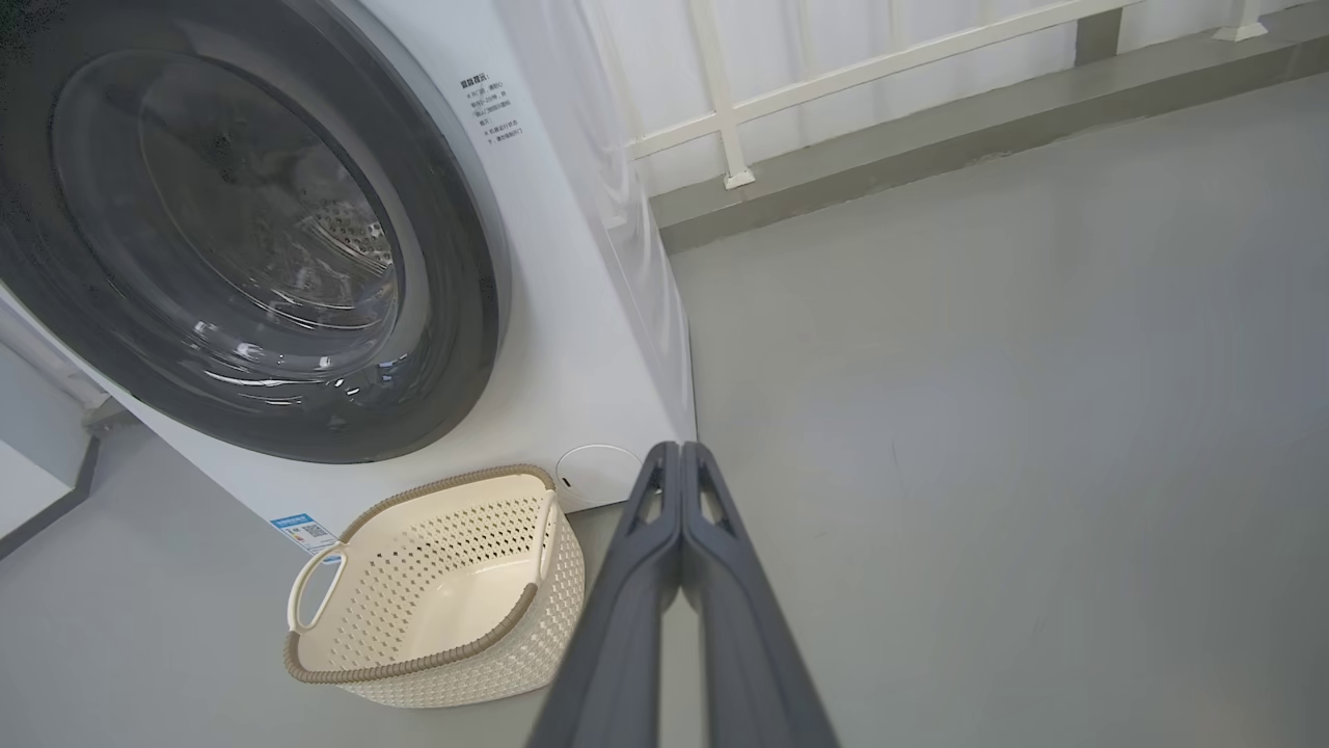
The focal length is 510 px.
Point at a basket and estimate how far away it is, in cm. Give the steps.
Location: (440, 626)
Edge pixels: (413, 490), (450, 705)
Size in the image = √((450 − 413)² + (705 − 490)²) = 218 px
True size ≈ 23.7 cm
Distance = focal length × true size ÷ size in the image = 510 × 23.7 ÷ 218 = 55.4 cm
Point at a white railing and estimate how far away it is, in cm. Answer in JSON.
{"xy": [731, 112], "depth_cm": 105.6}
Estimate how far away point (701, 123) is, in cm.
106.1
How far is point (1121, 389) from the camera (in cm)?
52.9
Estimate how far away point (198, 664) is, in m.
0.67
